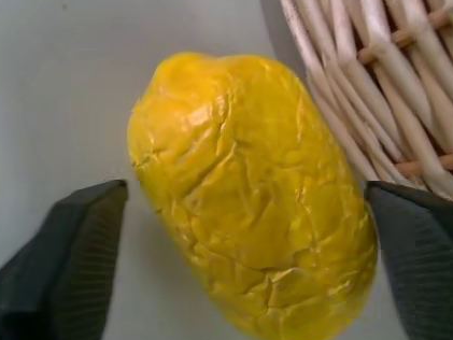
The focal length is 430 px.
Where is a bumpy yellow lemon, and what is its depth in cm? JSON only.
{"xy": [243, 171], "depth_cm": 8.5}
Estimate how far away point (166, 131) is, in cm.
8.7
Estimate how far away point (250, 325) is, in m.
0.092
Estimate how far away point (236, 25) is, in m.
0.134
